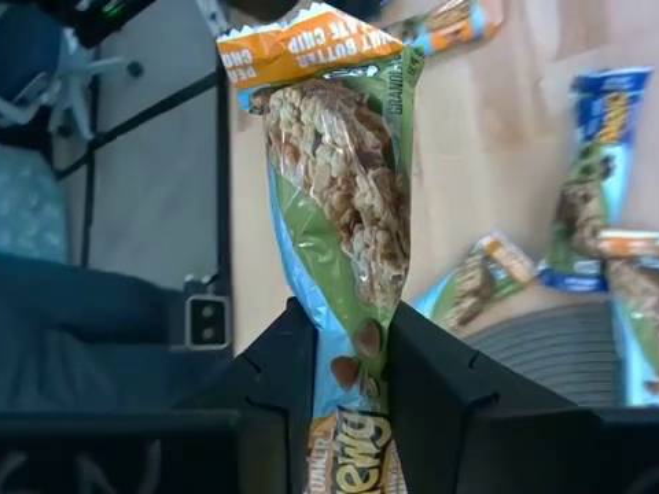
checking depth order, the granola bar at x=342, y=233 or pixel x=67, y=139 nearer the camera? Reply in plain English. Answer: Closer: the granola bar at x=342, y=233
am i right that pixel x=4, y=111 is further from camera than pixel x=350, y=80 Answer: yes
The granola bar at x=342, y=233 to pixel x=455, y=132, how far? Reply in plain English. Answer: About 26.5 cm apart.
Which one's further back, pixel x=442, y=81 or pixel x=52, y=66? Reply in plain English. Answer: Pixel x=52, y=66 is more distant.
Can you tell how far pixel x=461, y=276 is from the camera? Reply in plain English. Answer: I'd say 29.2 cm.
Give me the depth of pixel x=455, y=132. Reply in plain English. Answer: Roughly 32.6 cm.
